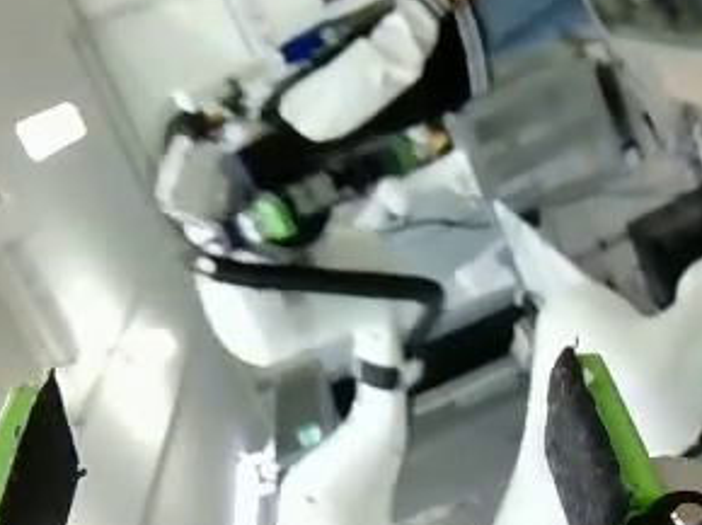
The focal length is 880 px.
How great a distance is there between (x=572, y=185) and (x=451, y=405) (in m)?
2.129

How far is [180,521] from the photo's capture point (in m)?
4.047

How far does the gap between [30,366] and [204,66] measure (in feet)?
11.065

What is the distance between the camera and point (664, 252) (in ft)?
9.357

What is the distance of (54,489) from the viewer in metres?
0.133

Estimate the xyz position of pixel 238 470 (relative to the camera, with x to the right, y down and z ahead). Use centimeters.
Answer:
(-65.6, 126.3, 524.4)

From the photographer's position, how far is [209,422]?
5.112m

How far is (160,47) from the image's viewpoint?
6085 mm

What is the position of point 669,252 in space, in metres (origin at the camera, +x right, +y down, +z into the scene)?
(1.064, -0.013, 2.849)

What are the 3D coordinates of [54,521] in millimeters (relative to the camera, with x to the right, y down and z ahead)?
(-46, 42, 132)

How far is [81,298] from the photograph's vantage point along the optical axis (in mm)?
4093

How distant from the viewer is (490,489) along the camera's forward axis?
452.0cm

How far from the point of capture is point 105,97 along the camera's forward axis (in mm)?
5937

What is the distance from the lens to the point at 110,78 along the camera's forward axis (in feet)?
19.956

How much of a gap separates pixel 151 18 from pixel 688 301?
19.030ft
